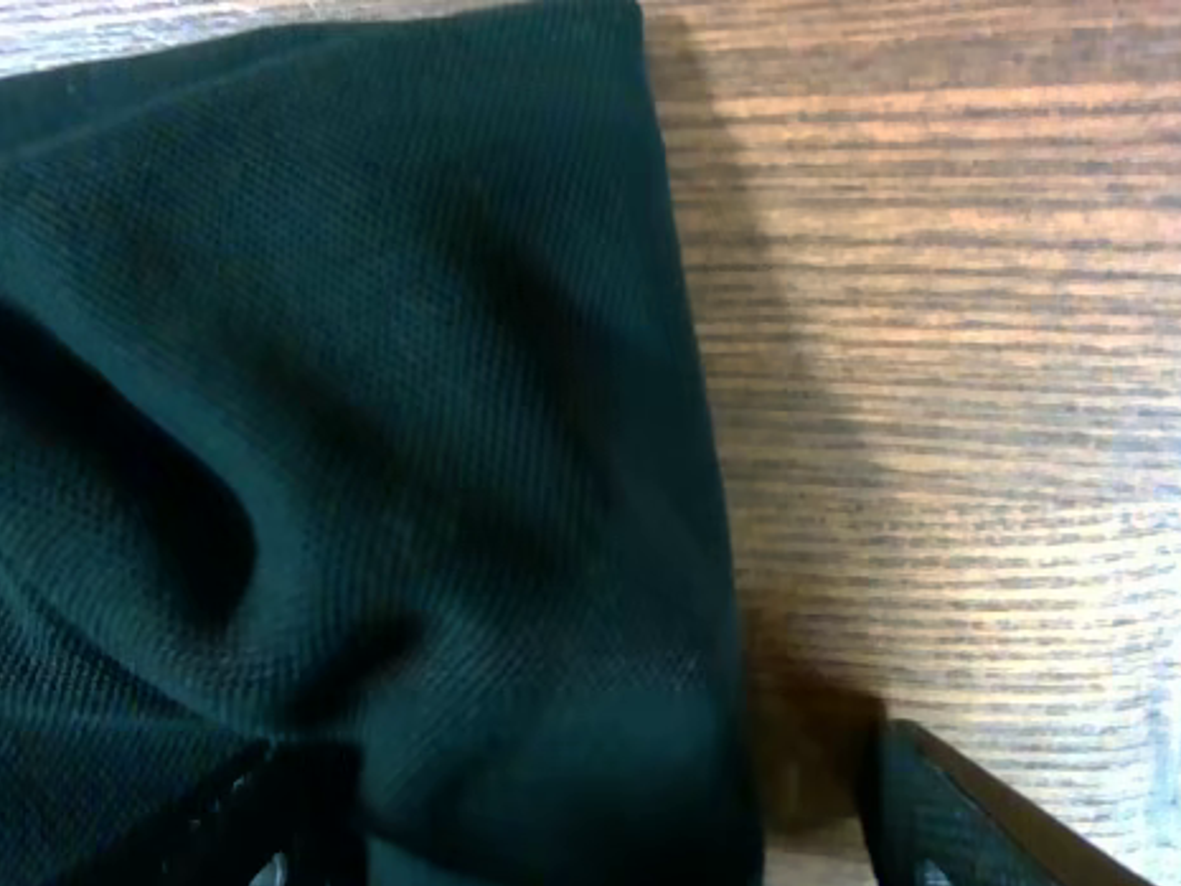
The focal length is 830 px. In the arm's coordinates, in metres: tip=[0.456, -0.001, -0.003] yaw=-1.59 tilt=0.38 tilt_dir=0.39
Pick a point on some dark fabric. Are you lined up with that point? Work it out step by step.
Dark fabric: pixel (265, 478)
Spot straight below the gripper: (615, 756)
Error right in the image ≈ -0.039 m
Error up in the image ≈ 0.032 m
Image right, in the arm's axes = (cos(yaw), sin(yaw)) = (cos(-1.59), sin(-1.59)) = (-0.019, -1.000)
Image up, in the arm's axes = (-sin(yaw), cos(yaw)) = (1.000, -0.019)
Move = error right * image right + error up * image up = -0.039 * (-0.019, -1.000) + 0.032 * (1.000, -0.019) = (0.033, 0.038) m
Target = tip + move = (0.456, -0.001) + (0.033, 0.038) = (0.489, 0.037) m
Distance to move = sqrt(0.033^2 + 0.038^2) = 0.050 m
Lined up (within 0.02 m)? 0.050 >= 0.02, so no
